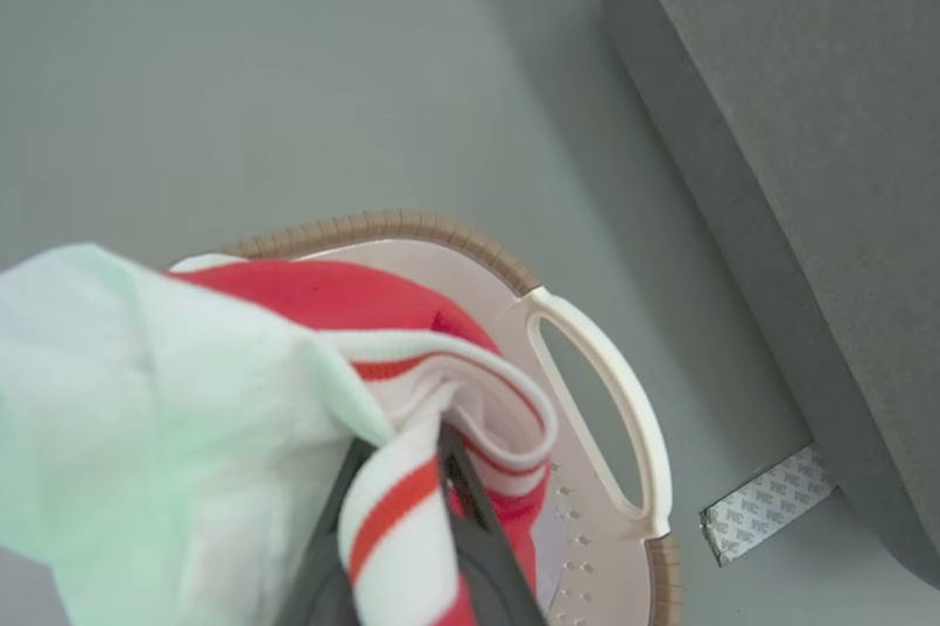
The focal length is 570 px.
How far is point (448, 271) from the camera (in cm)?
26.7
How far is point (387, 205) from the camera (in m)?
0.416
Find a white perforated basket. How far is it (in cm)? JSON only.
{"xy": [621, 591], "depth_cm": 25.0}
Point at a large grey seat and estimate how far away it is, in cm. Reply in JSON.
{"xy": [930, 189], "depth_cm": 26.2}
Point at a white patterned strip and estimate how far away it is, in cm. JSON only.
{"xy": [766, 503], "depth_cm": 43.1}
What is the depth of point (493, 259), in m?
0.252
